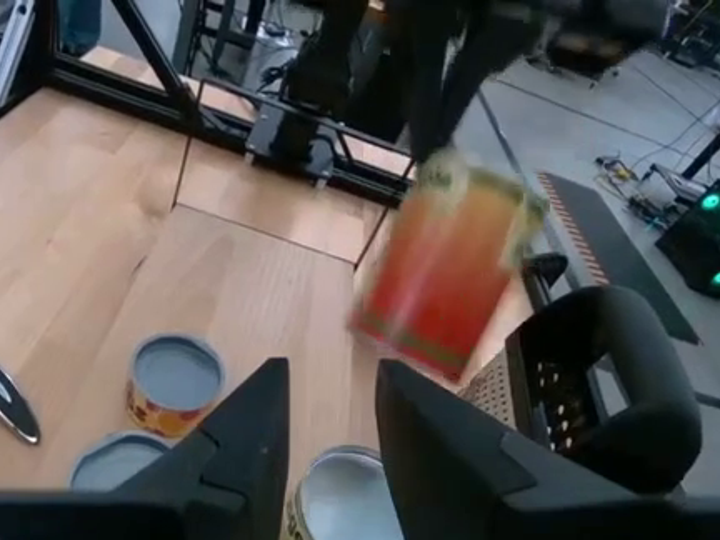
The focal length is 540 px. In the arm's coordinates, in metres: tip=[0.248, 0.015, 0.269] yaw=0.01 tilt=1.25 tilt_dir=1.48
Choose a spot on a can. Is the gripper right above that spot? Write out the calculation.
Can: pixel (470, 215)
Spot straight below the gripper: below the image
Error right in the image: about 0.085 m
Error up in the image: about 0.140 m
Image right, in the arm's axes = (cos(yaw), sin(yaw)) = (cos(0.01), sin(0.01)) = (1.000, 0.010)
Image up, in the arm's axes = (-sin(yaw), cos(yaw)) = (-0.010, 1.000)
Move = error right * image right + error up * image up = 0.085 * (1.000, 0.010) + 0.140 * (-0.010, 1.000) = (0.084, 0.141) m
Target = tip + move = (0.248, 0.015) + (0.084, 0.141) = (0.332, 0.156) m
Length of the move = sqrt(0.084^2 + 0.141^2) = 0.164 m
Lined up (within 0.02 m)? 0.164 >= 0.02, so no
